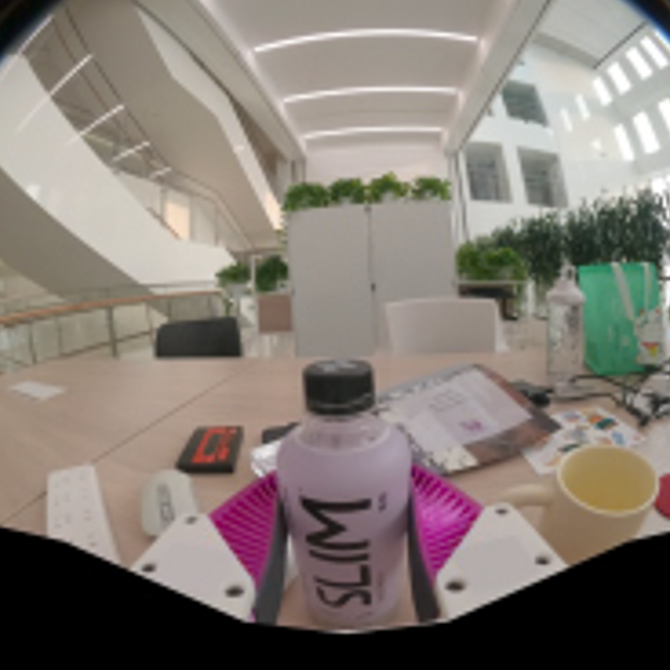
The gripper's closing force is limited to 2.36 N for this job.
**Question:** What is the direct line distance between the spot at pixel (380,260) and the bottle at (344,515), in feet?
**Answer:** 9.5

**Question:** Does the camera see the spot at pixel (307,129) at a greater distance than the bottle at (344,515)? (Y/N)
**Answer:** Y.

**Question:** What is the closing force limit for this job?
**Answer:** 2.36 N

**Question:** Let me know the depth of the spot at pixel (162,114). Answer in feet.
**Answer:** 11.5

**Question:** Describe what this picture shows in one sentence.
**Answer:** A gripper with magenta fingers holds a light purple bottle with a black cap at a cluttered wooden table in a bright, modern atrium with green plants.

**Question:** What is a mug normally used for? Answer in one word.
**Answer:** Drinking

